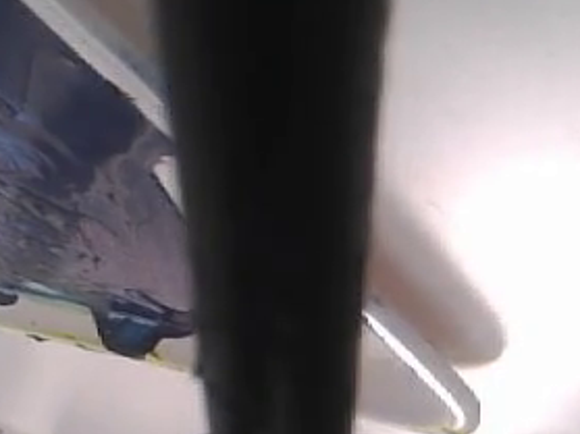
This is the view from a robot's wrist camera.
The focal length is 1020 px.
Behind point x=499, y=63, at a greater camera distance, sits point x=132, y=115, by 56 mm.
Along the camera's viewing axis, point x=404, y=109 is 143 mm out.
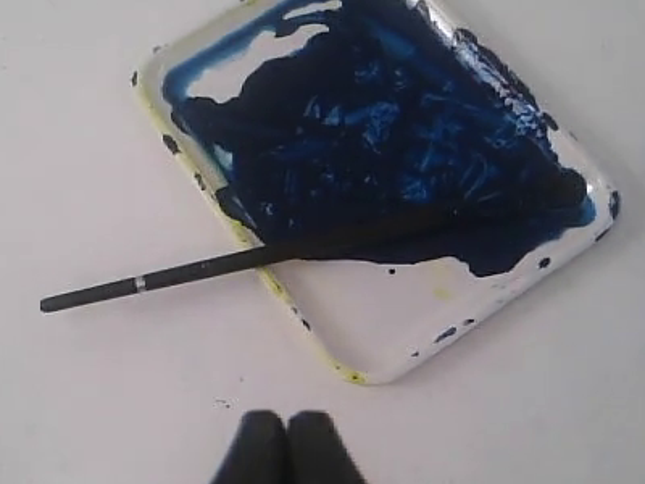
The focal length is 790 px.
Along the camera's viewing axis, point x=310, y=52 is 513 mm out.
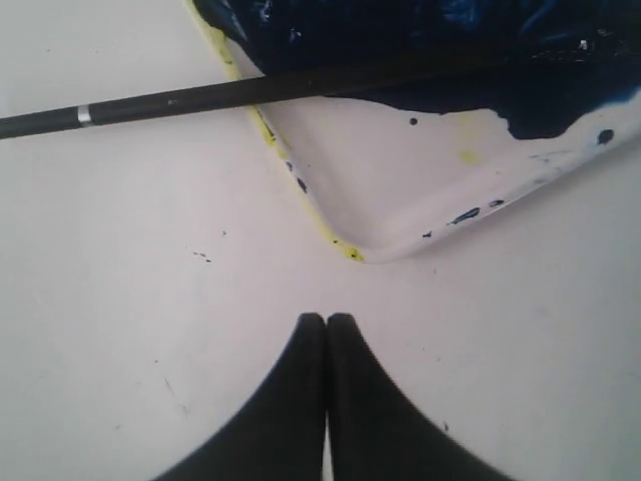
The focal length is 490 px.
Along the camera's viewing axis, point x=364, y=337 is 242 mm out.
